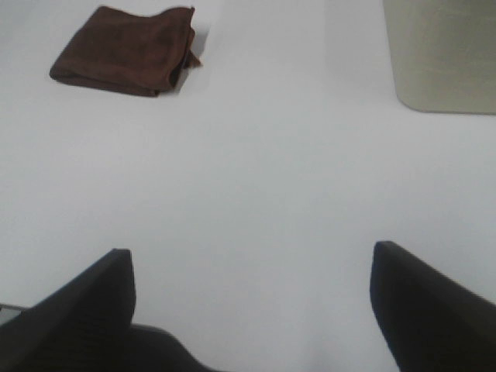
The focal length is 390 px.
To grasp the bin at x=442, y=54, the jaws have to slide right.
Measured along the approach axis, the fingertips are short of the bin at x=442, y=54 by 28.4 centimetres.
